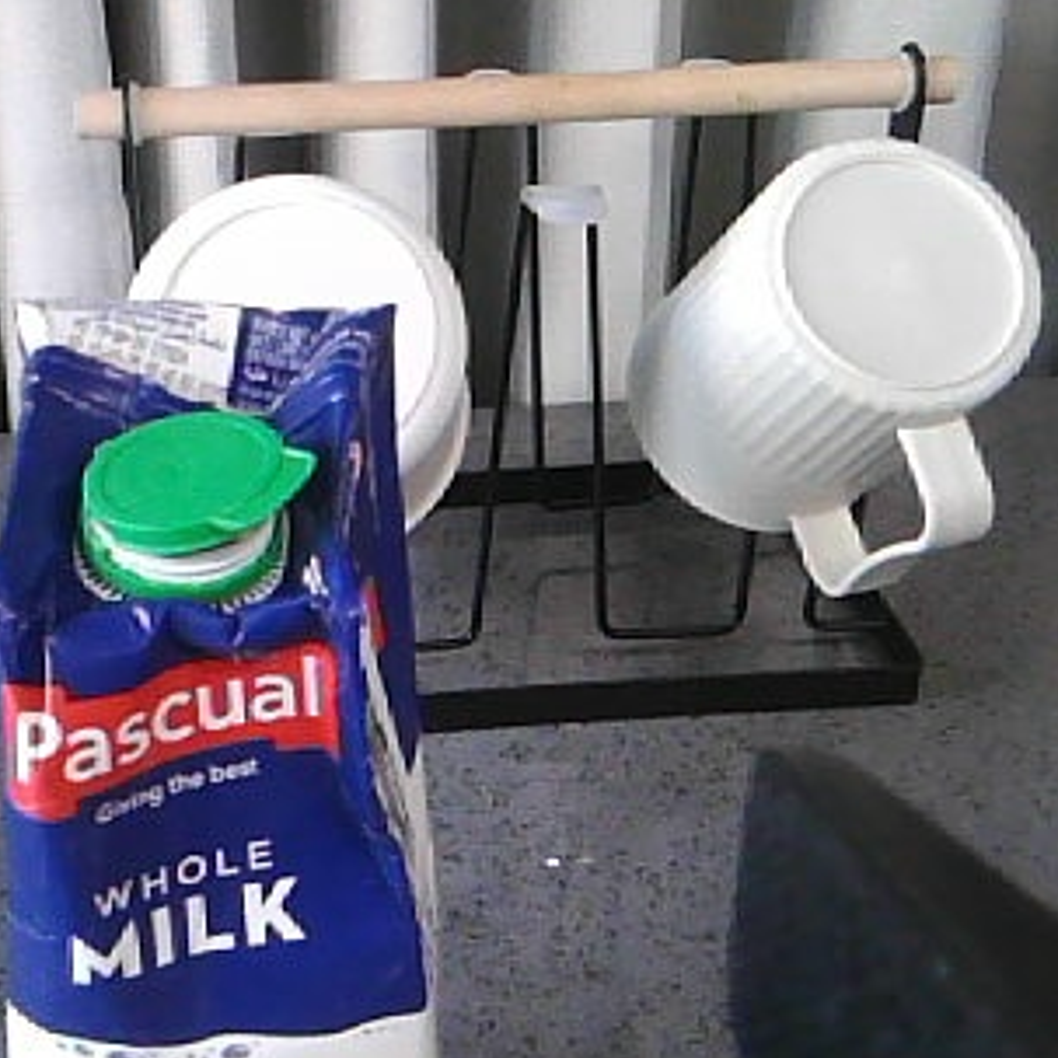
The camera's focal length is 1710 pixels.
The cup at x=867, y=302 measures 11 cm across.
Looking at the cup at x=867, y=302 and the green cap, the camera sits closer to the green cap.
